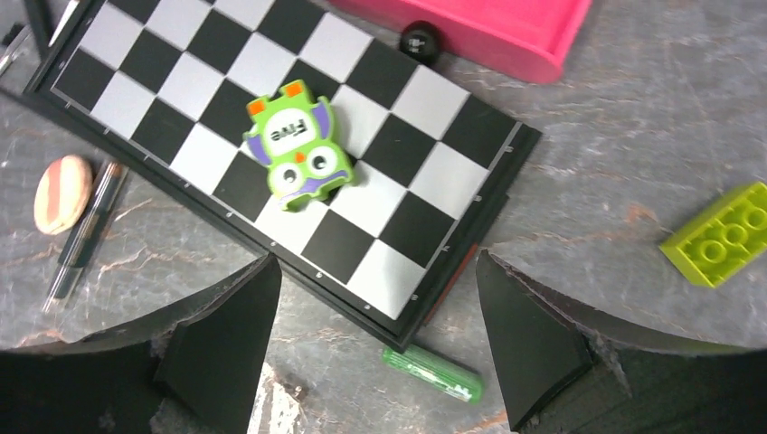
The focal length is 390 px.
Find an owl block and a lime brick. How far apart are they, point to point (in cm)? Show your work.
Owl block: at (288, 137), depth ~ 23.0 cm
Lime brick: at (720, 241), depth ~ 23.8 cm
Gap in the image plane ~ 27.0 cm
Depth gap = 23.8 - 23.0 = 0.8 cm
Straight-line distance = sqrt(gap in the image plane**2 + depth gap**2) = sqrt(27.0**2 + 0.8**2) = 27.0 cm
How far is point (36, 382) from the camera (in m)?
0.048
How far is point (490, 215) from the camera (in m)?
0.235
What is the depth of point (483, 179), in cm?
23.6
